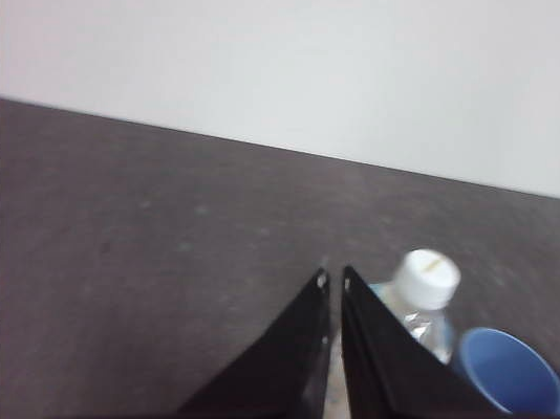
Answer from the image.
Exercise: find the lateral displacement from the fingertips to the white cap. Reply in plain English.

Around 4.8 cm right.

How far past the fingertips, in the pointing direction, is the white cap? Reply in plain English.

Around 11.6 cm to go.

